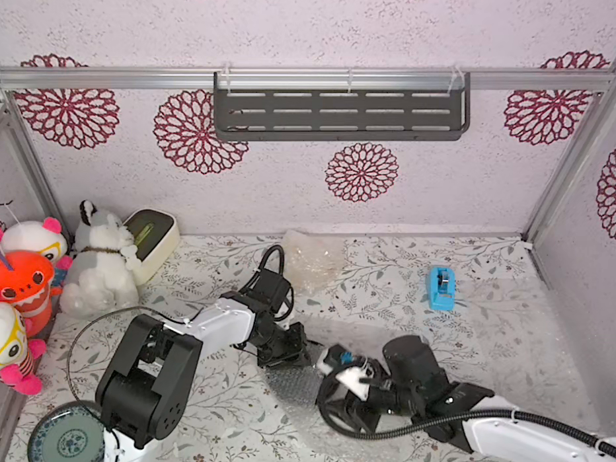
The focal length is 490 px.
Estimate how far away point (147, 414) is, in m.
0.56
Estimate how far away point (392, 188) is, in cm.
118.1
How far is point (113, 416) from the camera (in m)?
0.58
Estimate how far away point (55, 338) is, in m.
1.05
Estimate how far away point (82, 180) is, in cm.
114.4
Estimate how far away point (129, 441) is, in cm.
58.4
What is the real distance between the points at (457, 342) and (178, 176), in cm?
72.4
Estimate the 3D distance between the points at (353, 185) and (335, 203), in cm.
6.6
